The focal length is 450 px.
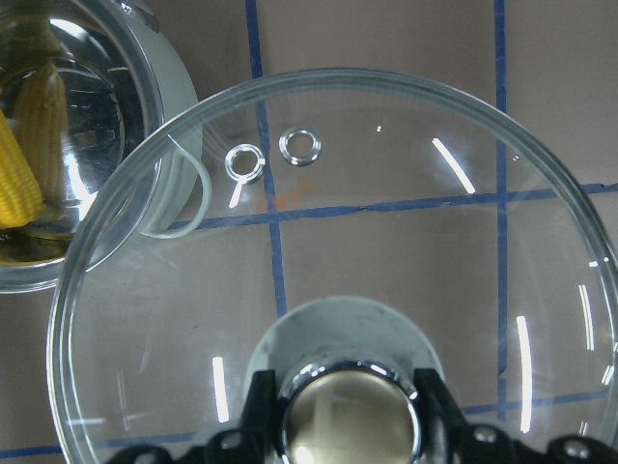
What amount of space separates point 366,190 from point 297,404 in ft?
1.119

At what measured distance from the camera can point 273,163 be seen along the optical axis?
0.415 m

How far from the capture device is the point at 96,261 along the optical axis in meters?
0.204

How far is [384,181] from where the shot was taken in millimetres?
450

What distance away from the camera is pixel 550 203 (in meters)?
0.442

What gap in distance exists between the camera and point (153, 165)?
0.628 feet

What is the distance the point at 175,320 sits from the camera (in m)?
0.410

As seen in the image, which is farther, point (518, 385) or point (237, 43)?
point (518, 385)

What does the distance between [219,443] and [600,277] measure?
0.553 ft

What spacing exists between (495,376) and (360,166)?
0.276 metres

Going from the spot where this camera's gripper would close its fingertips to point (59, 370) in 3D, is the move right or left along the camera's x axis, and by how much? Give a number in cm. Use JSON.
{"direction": "left", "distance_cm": 11.9}

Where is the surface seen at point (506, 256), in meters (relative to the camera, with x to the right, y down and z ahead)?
(0.204, 0.026, 0.469)

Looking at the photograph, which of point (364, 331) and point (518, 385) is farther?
point (518, 385)

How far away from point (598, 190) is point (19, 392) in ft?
2.126

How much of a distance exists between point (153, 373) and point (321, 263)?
0.191 m

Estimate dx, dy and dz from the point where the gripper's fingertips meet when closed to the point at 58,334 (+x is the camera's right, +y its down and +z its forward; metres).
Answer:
(-0.119, -0.014, 0.031)

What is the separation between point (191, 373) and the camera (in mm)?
414

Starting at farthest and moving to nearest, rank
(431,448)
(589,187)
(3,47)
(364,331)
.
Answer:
(589,187) > (3,47) > (364,331) > (431,448)

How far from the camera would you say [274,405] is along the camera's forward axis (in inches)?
5.53

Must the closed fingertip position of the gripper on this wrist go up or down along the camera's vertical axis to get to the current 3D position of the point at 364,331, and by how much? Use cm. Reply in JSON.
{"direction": "up", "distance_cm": 2.4}

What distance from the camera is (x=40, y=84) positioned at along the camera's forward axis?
1.281 ft

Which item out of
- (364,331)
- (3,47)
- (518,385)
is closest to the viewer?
(364,331)

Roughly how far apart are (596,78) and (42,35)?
510 mm

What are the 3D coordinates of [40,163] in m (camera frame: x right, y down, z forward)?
(-0.242, -0.061, 0.400)

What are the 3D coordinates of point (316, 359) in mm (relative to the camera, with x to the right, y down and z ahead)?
(2, 40, 140)

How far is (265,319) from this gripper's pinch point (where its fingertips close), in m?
0.306

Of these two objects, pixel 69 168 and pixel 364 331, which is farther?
pixel 69 168
